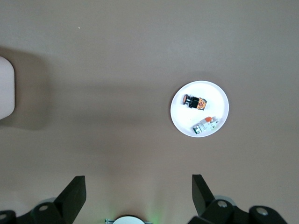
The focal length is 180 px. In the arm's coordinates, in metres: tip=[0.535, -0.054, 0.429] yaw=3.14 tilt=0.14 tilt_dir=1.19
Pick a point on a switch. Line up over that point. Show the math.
Switch: at (194, 100)
Where the gripper would land: (152, 99)
Gap right in the image ≈ 0.128 m
Gap up in the image ≈ -0.003 m
Image right, in the arm's axes = (cos(yaw), sin(yaw)) = (cos(3.14), sin(3.14)) = (-1.000, 0.002)
Image up, in the arm's axes = (-sin(yaw), cos(yaw)) = (-0.002, -1.000)
Move = gap right * image right + gap up * image up = 0.128 * (-1.000, 0.002) + (-0.003) * (-0.002, -1.000) = (-0.128, 0.003) m
Target = tip + move = (0.535, -0.054) + (-0.128, 0.003) = (0.407, -0.051) m
Length of the move = sqrt((-0.128)^2 + 0.003^2) = 0.128 m
Lined up already (within 0.02 m)? 0.128 >= 0.02, so no
